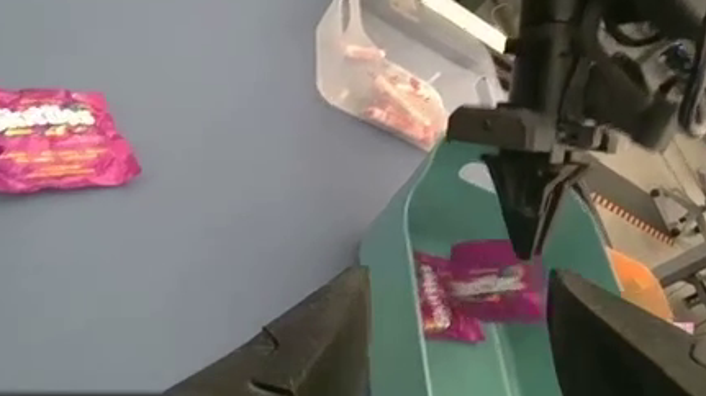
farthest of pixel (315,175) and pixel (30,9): Pixel (315,175)
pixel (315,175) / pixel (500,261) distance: 166mm
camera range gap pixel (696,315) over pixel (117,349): 2332mm
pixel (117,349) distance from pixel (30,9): 233mm
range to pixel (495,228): 466mm
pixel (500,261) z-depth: 419mm
